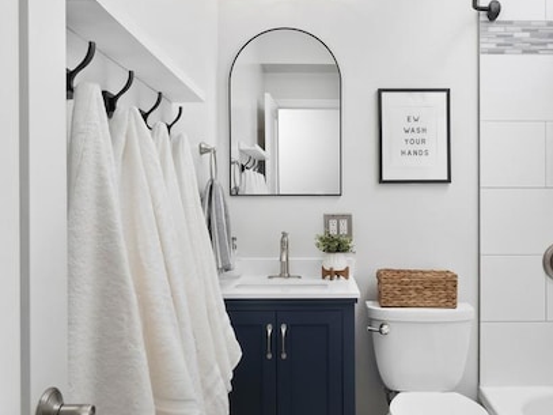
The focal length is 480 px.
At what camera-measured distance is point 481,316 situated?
2.16 m

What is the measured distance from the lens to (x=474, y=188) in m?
2.21

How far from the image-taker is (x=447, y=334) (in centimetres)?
197

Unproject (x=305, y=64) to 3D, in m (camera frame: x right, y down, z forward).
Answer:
(0.14, -0.68, 2.30)

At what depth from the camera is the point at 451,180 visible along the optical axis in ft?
7.26

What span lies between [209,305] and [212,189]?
2.41 feet

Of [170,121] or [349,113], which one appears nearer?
[170,121]

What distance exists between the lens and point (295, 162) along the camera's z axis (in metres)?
2.31

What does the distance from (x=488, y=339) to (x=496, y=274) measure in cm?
31

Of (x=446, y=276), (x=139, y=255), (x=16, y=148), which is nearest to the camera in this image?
(x=16, y=148)

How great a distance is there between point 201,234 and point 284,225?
3.35 ft

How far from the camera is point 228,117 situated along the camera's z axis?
7.72ft

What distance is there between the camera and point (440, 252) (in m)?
2.21

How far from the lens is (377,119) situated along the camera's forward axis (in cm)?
227

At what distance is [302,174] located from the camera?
2.30 metres

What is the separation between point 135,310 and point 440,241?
67.3 inches

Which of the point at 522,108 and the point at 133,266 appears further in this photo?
the point at 522,108

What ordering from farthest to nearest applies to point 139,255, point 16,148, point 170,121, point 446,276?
point 446,276, point 170,121, point 139,255, point 16,148

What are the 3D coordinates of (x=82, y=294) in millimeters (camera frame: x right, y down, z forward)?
(-308, 140, 806)

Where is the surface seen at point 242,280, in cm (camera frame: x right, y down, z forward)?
(-15, 33, 218)

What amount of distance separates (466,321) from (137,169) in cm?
157

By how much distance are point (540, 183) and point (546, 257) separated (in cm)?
35

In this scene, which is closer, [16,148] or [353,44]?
[16,148]
